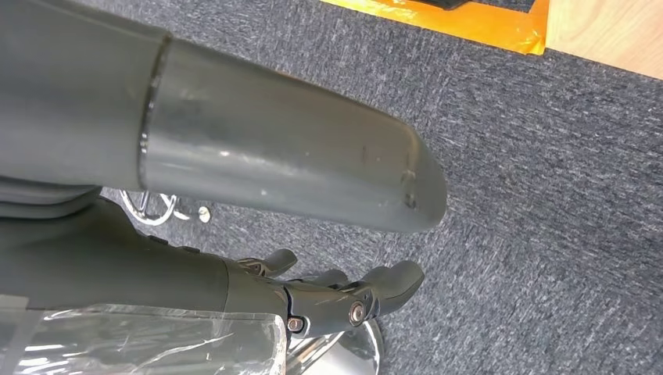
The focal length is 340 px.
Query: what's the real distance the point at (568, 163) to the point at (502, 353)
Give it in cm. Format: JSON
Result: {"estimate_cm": 37.8}
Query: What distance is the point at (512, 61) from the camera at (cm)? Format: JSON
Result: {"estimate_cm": 57.0}
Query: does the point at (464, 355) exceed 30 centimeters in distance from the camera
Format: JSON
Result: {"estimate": true}
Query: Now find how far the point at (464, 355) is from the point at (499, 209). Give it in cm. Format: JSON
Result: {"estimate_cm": 31.2}
